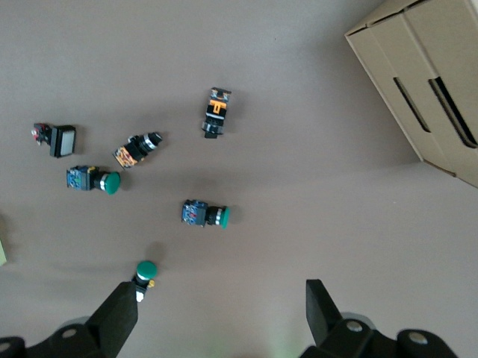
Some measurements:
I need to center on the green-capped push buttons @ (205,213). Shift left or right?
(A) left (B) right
A
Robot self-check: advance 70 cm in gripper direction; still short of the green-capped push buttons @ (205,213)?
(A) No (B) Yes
A
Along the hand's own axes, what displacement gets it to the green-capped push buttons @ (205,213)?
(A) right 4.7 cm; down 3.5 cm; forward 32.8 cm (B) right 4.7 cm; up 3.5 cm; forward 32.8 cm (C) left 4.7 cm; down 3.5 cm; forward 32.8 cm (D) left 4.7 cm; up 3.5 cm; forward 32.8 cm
C
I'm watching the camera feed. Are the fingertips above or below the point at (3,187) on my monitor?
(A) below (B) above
A
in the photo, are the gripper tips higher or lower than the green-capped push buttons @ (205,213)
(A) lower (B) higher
A
